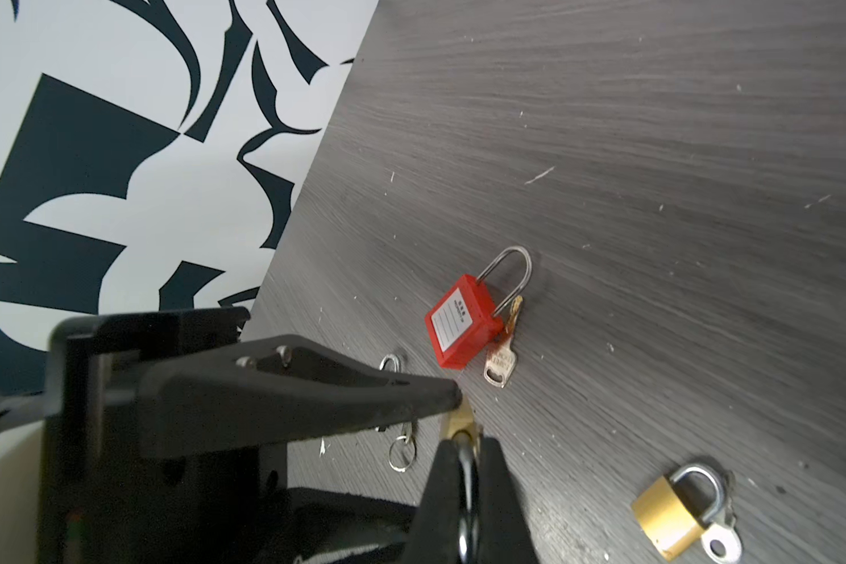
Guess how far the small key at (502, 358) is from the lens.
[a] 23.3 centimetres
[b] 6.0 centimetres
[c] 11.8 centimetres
a
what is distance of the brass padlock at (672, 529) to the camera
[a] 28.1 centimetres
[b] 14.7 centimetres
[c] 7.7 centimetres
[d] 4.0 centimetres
b
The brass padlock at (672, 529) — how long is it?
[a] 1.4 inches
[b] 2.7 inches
a
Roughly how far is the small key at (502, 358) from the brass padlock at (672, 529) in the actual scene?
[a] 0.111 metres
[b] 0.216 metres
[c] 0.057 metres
a
